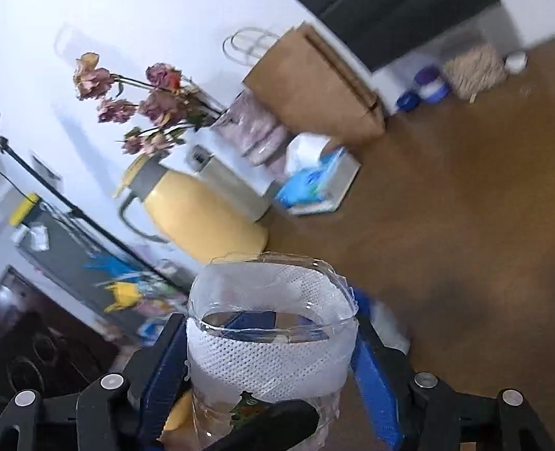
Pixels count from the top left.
### Estimate, in the real 3D scene, the distance from the spot at <346, 245> to the spot at <353, 180>. (Unit: cm)
15.2 cm

### Point to the yellow thermos. Don't guess: give "null" if it isn't shown.
<196, 215>

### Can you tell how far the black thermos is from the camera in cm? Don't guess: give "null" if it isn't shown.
null

### does the spot at <247, 428> sit further than 20 cm away from the lens
(Y/N)
N

